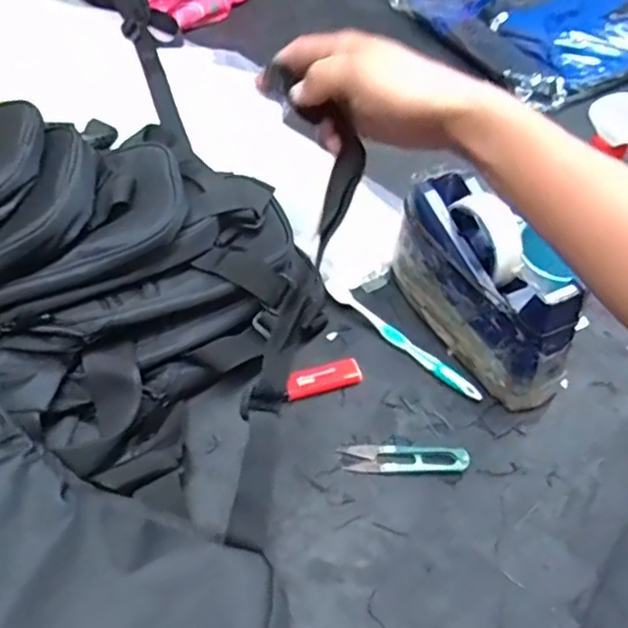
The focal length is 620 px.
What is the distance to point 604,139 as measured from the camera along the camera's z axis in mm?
540

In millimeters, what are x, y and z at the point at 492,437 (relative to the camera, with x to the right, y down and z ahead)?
(150, 104, 517)

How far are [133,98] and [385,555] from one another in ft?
1.857

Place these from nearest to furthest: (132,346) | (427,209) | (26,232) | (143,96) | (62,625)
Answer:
(62,625), (26,232), (132,346), (427,209), (143,96)

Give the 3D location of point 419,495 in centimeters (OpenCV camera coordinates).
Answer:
(8.2, 14.2, 48.1)

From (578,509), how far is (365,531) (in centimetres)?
16.9

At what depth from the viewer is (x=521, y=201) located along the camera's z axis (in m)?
0.357

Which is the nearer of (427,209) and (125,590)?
(125,590)

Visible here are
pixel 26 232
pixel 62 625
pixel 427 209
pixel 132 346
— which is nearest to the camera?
pixel 62 625

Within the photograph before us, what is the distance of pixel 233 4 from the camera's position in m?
1.001

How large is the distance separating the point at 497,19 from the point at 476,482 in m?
0.731

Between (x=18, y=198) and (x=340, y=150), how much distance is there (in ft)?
0.776

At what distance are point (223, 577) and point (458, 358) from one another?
289 millimetres

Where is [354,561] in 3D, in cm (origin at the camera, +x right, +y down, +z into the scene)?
(2.9, 17.9, 44.8)

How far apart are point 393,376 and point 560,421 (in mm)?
151

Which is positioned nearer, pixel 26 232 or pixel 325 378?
pixel 26 232

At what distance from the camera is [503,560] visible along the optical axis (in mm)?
449

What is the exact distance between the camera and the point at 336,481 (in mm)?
489

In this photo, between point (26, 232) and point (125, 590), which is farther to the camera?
point (26, 232)

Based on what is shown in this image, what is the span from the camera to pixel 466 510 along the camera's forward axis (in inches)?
18.74

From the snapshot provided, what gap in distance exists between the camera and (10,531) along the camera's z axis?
1.299 ft

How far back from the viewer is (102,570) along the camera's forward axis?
1.234 ft

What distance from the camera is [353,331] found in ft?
1.940
